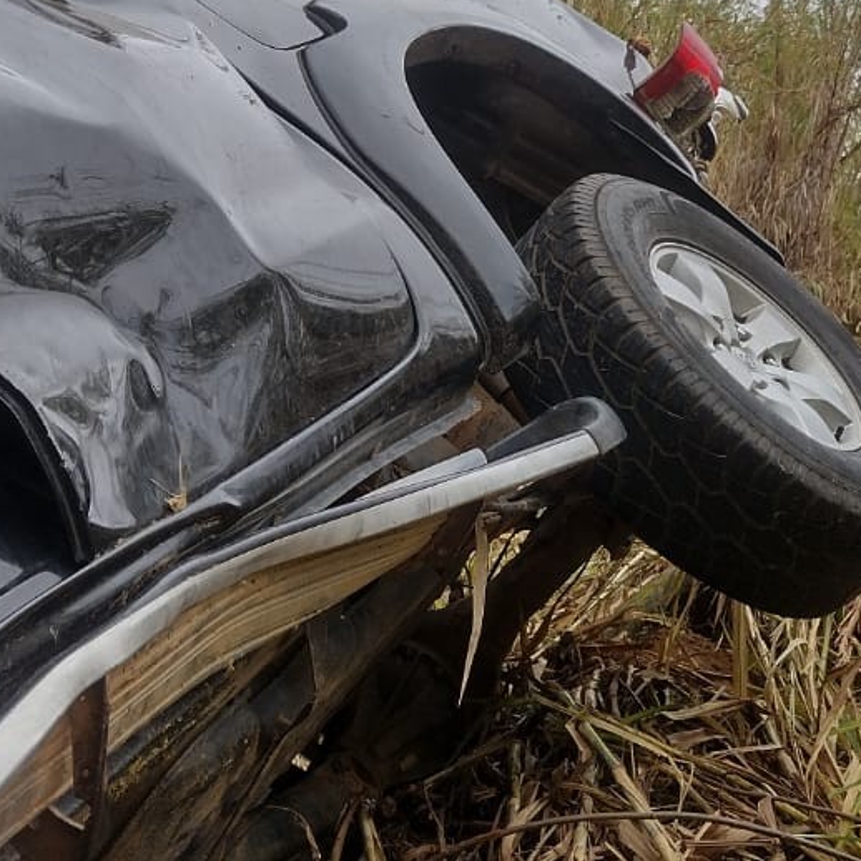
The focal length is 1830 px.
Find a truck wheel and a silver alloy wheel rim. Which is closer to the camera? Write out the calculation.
Truck wheel: pixel (725, 399), depth ≈ 237.9 cm
Silver alloy wheel rim: pixel (760, 346), depth ≈ 289.1 cm
Compare the depths: 237.9 < 289.1
Closer to the camera: truck wheel
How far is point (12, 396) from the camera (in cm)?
162.2
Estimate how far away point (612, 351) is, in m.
2.389
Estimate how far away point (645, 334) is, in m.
2.387
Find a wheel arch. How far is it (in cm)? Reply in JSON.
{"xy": [539, 125], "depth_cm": 298.9}
